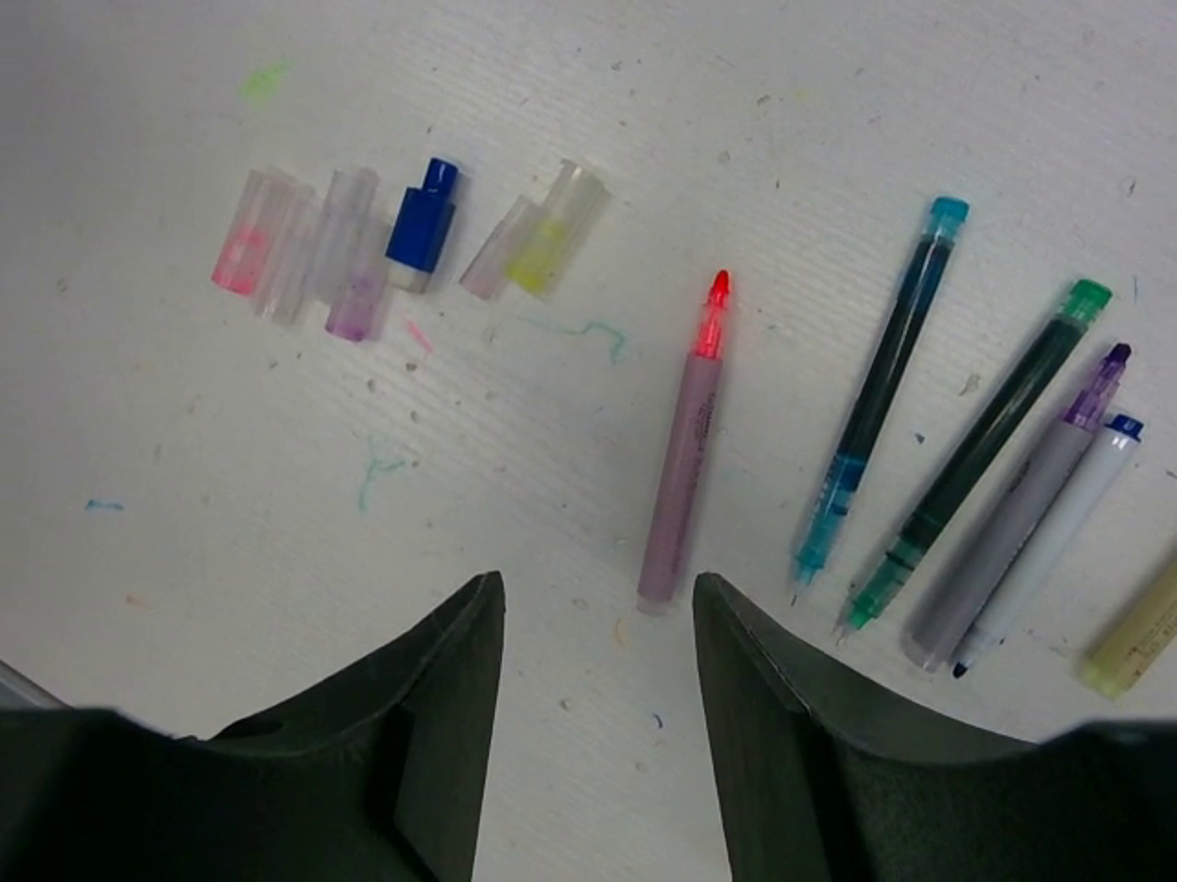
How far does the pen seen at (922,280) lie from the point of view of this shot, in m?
0.197 m
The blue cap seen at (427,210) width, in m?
0.015 m
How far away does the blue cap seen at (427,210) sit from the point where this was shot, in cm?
21.5 cm
